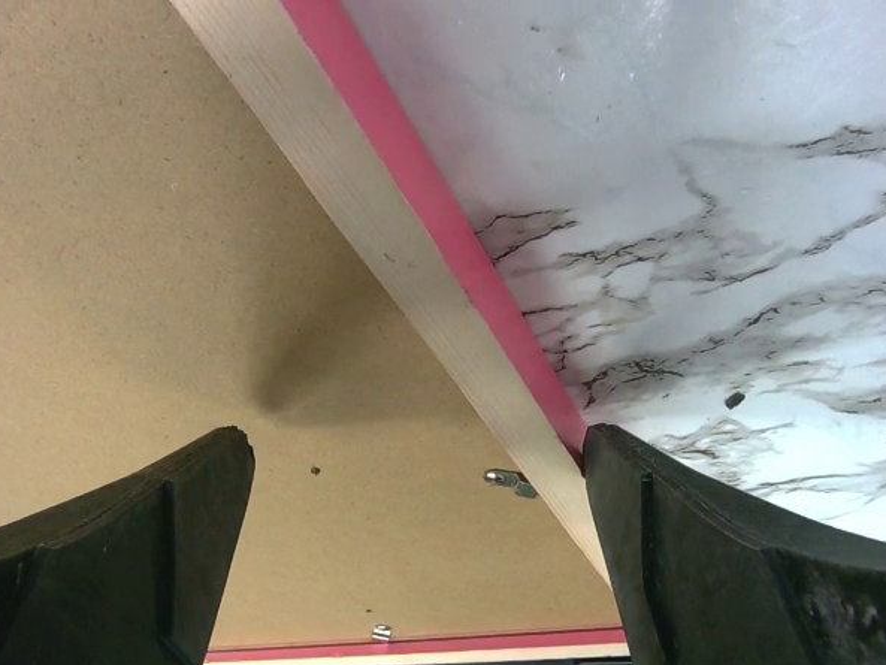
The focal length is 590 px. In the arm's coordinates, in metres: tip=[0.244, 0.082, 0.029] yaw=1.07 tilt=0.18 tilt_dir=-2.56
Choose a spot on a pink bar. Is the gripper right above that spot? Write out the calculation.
Pink bar: pixel (324, 26)
Going straight down, the gripper lands at: (425, 396)
Offset right in the image ≈ -0.014 m
Offset up in the image ≈ 0.092 m
Image right, in the arm's axes = (cos(yaw), sin(yaw)) = (cos(1.07), sin(1.07)) = (0.480, 0.877)
Image up, in the arm's axes = (-sin(yaw), cos(yaw)) = (-0.877, 0.480)
Move = offset right × image right + offset up × image up = -0.014 × (0.480, 0.877) + 0.092 × (-0.877, 0.480) = (-0.087, 0.032) m
New position = tip + move = (0.244, 0.082) + (-0.087, 0.032) = (0.157, 0.114) m
Length of the move = √((-0.087)² + 0.032²) = 0.093 m
Lined up (within 0.02 m)? 0.093 ≥ 0.02, so no
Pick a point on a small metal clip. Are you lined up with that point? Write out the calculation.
Small metal clip: pixel (493, 477)
Going straight down, the gripper lands at: (425, 396)
Offset right in the image ≈ 0.020 m
Offset up in the image ≈ -0.032 m
Image right, in the arm's axes = (cos(yaw), sin(yaw)) = (cos(1.07), sin(1.07)) = (0.480, 0.877)
Image up, in the arm's axes = (-sin(yaw), cos(yaw)) = (-0.877, 0.480)
Move = offset right × image right + offset up × image up = 0.020 × (0.480, 0.877) + (-0.032) × (-0.877, 0.480) = (0.038, 0.002) m
New position = tip + move = (0.244, 0.082) + (0.038, 0.002) = (0.282, 0.084) m
Length of the move = √(0.038² + 0.002²) = 0.038 m
Lined up (within 0.02 m)? 0.038 ≥ 0.02, so no
